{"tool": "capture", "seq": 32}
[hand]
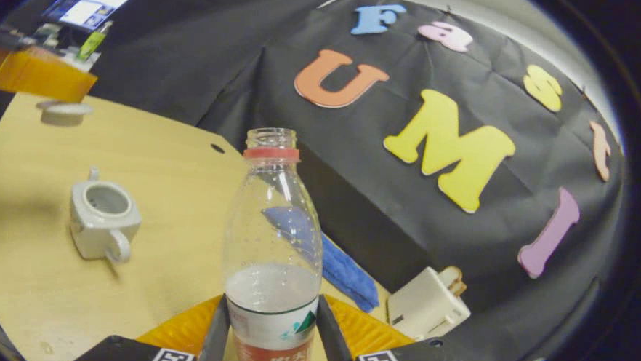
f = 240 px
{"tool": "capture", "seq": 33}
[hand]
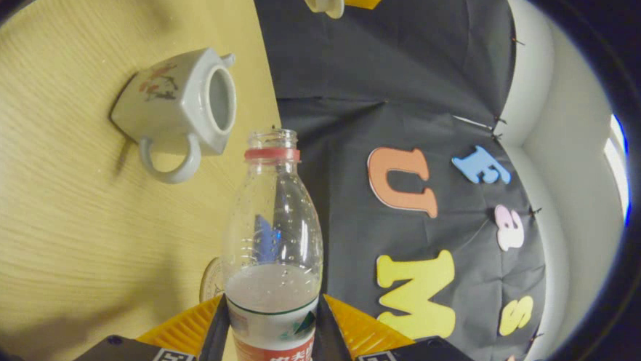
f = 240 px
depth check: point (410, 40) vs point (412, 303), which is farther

point (410, 40)

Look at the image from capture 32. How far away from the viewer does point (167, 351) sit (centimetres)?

approximately 5 cm

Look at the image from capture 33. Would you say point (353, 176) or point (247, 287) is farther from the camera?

point (353, 176)

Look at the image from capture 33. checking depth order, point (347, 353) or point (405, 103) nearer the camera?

point (347, 353)

